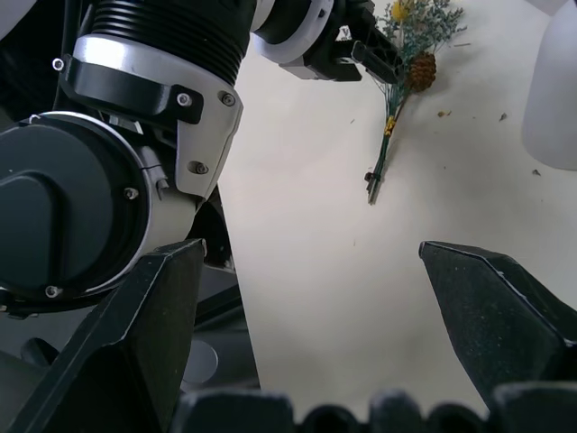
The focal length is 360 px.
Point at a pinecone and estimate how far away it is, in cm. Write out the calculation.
Pixel: (424, 67)
Edges: (409, 68), (434, 75)
Size in pixels = sqrt((434 - 409)**2 + (75 - 68)**2) = 26 px
Real size ~ 2.5 cm
Distance = focal length * real size / size in pixels = 360 * 2.5 / 26 = 34.6 cm
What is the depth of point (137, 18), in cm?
13.3
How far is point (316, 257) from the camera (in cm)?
29.9
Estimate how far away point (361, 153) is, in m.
0.33
